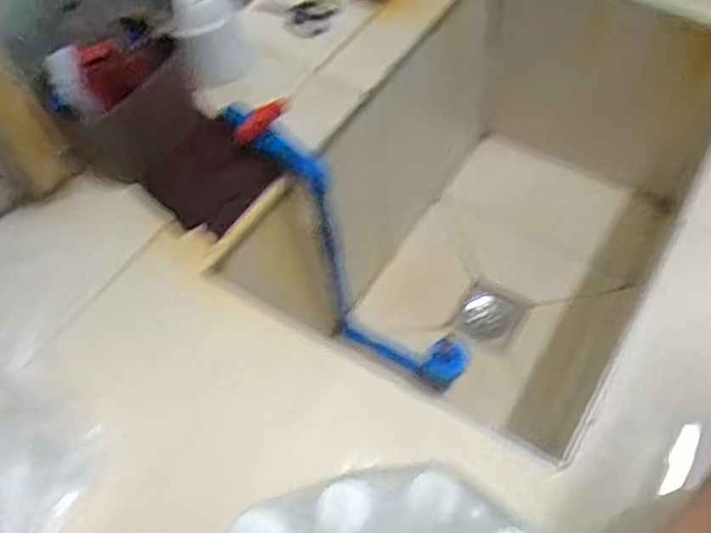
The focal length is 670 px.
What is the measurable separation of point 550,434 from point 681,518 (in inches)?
33.43

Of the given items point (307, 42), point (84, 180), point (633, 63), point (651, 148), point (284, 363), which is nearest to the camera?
point (284, 363)

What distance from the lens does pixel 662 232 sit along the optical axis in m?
1.122

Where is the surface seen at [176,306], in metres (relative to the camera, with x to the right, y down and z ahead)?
(-0.175, 0.040, 0.673)

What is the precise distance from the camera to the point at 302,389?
64.5 cm

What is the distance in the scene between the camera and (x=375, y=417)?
0.625m

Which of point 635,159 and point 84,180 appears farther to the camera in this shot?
point 635,159

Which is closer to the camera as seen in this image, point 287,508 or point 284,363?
point 287,508

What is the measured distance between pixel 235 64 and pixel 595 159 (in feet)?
2.794

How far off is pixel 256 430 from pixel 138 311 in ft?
0.543

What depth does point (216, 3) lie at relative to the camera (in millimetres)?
822

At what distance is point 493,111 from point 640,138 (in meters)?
0.299

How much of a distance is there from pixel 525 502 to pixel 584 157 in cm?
100.0

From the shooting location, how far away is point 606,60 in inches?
44.95

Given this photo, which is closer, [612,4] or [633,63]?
[612,4]

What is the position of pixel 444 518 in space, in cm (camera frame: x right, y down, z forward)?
(5.2, 14.5, 38.5)

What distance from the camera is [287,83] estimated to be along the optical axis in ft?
3.076

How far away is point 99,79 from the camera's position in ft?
2.398

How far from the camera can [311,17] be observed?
38.39 inches

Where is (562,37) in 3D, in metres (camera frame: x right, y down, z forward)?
(0.348, -0.384, 1.106)

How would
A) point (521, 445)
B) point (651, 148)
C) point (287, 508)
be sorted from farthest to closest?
point (651, 148), point (521, 445), point (287, 508)

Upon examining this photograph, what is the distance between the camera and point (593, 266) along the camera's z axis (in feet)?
3.817

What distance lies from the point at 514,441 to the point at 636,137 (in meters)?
0.956
